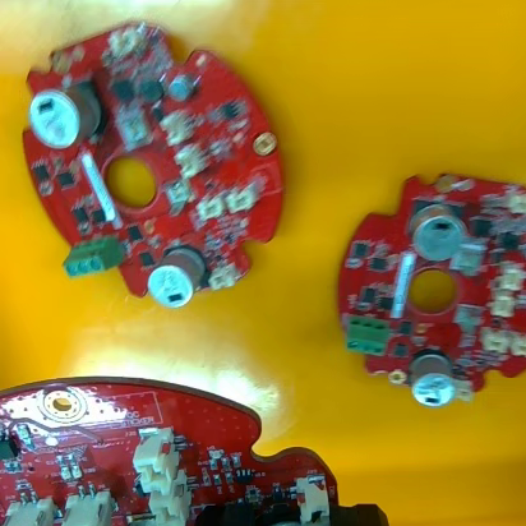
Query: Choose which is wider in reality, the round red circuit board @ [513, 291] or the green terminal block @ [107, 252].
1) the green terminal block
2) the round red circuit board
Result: 2)
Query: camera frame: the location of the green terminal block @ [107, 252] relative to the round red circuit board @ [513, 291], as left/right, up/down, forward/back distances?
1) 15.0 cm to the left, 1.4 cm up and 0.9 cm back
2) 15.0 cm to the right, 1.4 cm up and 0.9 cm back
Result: 1)
